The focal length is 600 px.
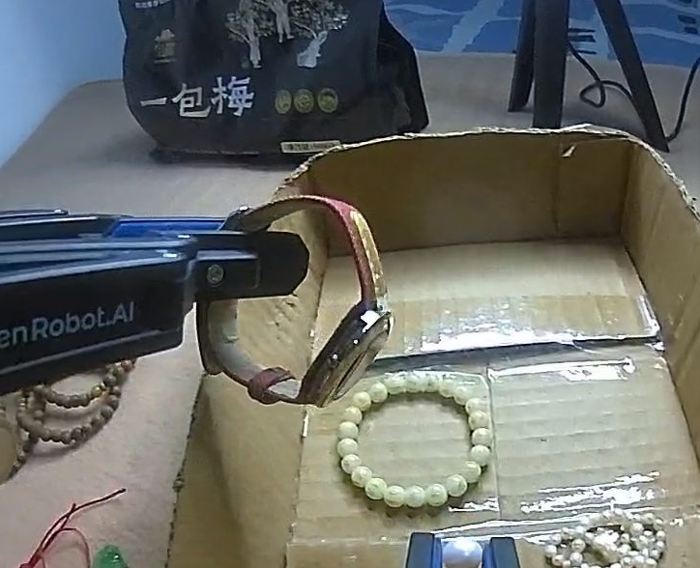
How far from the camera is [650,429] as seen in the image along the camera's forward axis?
0.20 metres

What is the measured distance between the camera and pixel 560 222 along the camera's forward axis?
0.949 ft

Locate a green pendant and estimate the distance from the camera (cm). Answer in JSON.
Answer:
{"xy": [113, 561], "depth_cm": 21.5}

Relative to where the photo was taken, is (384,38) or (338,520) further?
(384,38)

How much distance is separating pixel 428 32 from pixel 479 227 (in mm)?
435

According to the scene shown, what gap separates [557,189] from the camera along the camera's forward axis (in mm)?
279

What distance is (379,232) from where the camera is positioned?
12.00 inches

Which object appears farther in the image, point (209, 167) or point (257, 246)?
point (209, 167)

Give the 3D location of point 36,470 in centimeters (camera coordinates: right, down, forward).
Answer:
(-16.4, 8.5, 26.3)

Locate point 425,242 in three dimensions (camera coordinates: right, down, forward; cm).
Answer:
(3.9, -2.1, 30.6)

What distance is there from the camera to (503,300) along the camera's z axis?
0.26 meters

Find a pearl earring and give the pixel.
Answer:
(463, 556)

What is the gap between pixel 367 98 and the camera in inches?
14.38

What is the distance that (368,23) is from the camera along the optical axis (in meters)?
0.34

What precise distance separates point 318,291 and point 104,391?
123 millimetres

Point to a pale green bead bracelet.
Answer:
(415, 439)

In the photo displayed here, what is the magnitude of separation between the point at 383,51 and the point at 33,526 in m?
0.33

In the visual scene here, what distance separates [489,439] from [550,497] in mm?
33

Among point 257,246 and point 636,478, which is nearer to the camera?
point 257,246

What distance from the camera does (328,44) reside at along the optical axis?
14.41 inches
